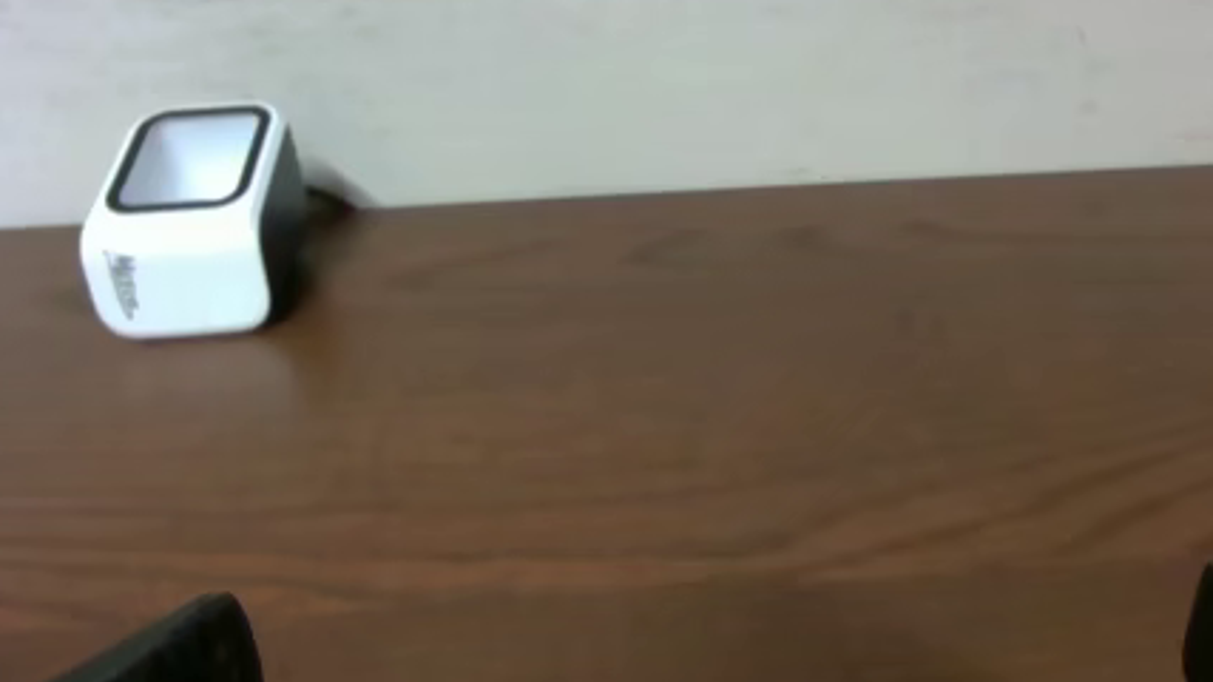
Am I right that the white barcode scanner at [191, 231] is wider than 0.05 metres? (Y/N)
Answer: Y
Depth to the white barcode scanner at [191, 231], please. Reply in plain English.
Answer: In this image, the depth of the white barcode scanner at [191, 231] is roughly 436 millimetres.
